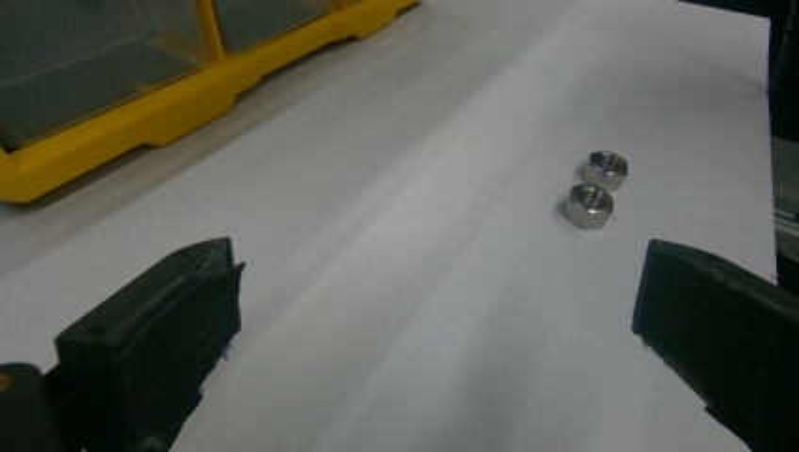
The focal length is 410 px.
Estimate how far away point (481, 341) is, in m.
0.17
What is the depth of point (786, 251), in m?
0.21
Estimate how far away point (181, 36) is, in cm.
23.3
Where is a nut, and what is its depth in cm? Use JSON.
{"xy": [588, 202], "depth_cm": 20.7}
